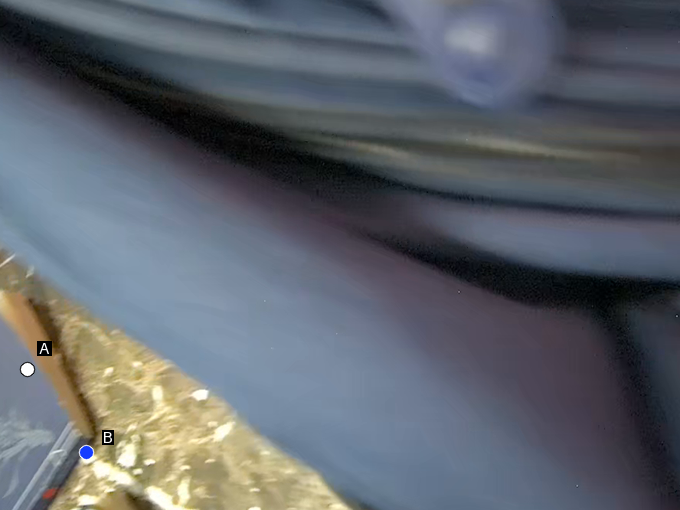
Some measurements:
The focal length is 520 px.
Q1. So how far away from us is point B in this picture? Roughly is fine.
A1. Depth: 28 cm.

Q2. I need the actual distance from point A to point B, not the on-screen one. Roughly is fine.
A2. That's roughly 6 cm.

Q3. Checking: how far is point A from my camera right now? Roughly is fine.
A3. The camera is 30 cm from point A.

